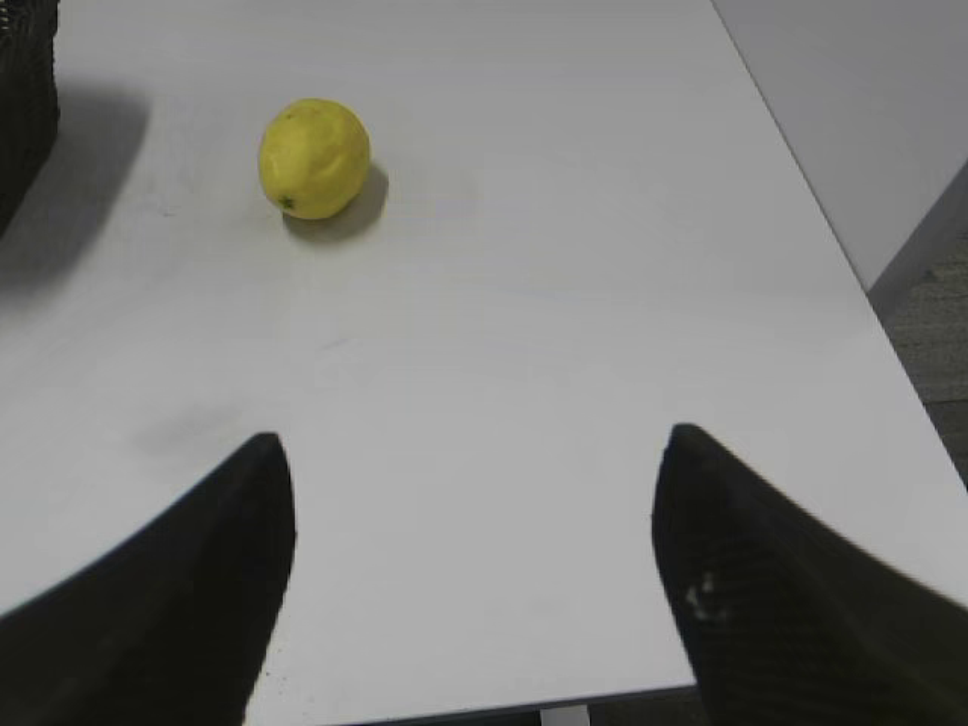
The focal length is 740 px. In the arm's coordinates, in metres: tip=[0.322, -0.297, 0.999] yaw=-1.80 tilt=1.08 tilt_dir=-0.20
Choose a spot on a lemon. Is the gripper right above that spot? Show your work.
Lemon: at (313, 156)
Where the gripper would land: (508, 722)
Gap right in the image ≈ -0.090 m
Gap up in the image ≈ 0.260 m
Image right, in the arm's axes = (cos(yaw), sin(yaw)) = (cos(-1.80), sin(-1.80)) = (-0.227, -0.974)
Image up, in the arm's axes = (-sin(yaw), cos(yaw)) = (0.974, -0.227)
Move = gap right × image right + gap up × image up = -0.090 × (-0.227, -0.974) + 0.260 × (0.974, -0.227) = (0.274, 0.029) m
New position = tip + move = (0.322, -0.297) + (0.274, 0.029) = (0.596, -0.268) m
Distance to move = √(0.274² + 0.029²) = 0.276 m
Lined up (within 0.02 m)? 0.276 ≥ 0.02, so no
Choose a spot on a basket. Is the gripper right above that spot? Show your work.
Basket: at (23, 91)
Where the gripper would land: (508, 722)
Gap right in the image ≈ -0.244 m
Gap up in the image ≈ 0.296 m
Image right, in the arm's axes = (cos(yaw), sin(yaw)) = (cos(-1.80), sin(-1.80)) = (-0.227, -0.974)
Image up, in the arm's axes = (-sin(yaw), cos(yaw)) = (0.974, -0.227)
Move = gap right × image right + gap up × image up = -0.244 × (-0.227, -0.974) + 0.296 × (0.974, -0.227) = (0.344, 0.170) m
New position = tip + move = (0.322, -0.297) + (0.344, 0.170) = (0.666, -0.127) m
Distance to move = √(0.344² + 0.170²) = 0.384 m
Lined up (within 0.02 m)? 0.384 ≥ 0.02, so no
